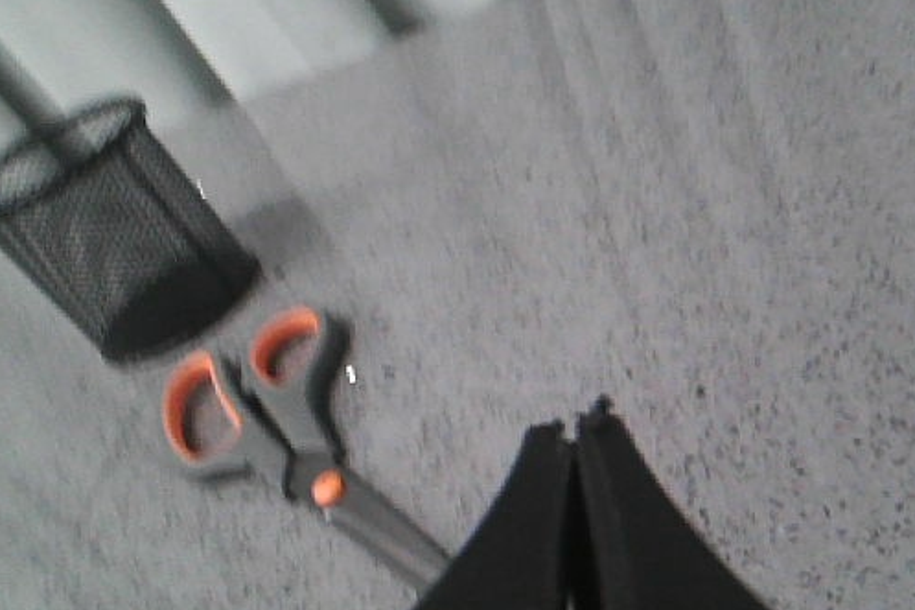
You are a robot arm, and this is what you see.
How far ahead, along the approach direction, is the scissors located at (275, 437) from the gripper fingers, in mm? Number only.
184
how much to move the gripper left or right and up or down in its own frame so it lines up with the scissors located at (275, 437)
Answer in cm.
10.7 to the left, then 10.9 down
